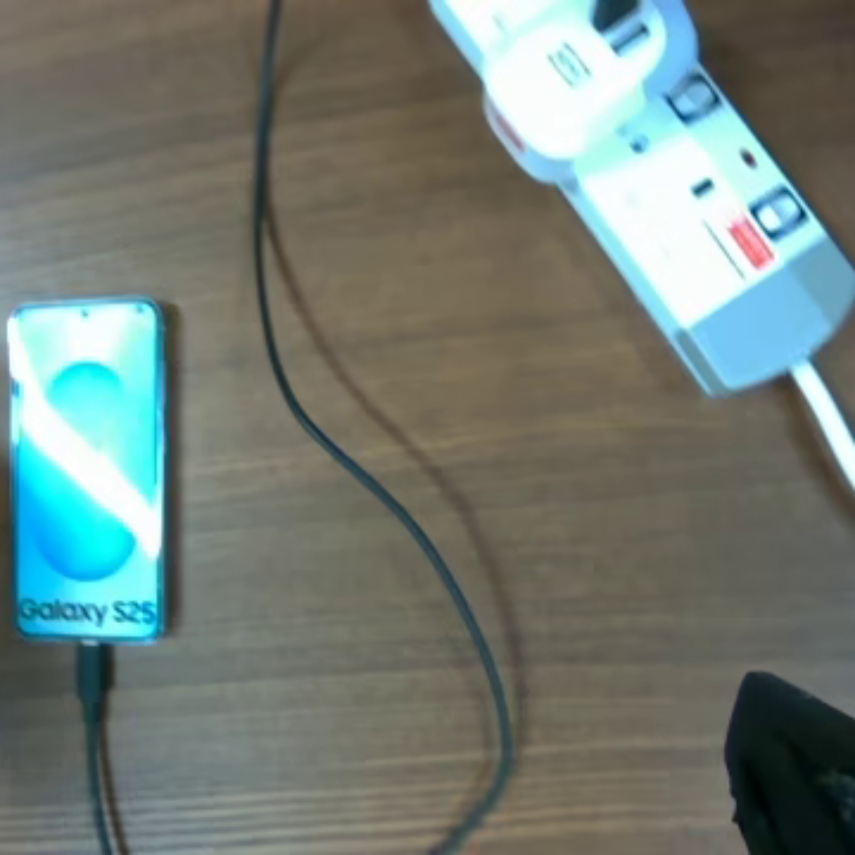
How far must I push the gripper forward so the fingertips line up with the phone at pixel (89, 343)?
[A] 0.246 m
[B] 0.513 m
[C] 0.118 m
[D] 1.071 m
A

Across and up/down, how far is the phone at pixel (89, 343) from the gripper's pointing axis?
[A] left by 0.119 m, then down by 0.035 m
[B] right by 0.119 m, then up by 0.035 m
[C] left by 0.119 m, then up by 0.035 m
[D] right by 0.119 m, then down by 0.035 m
A

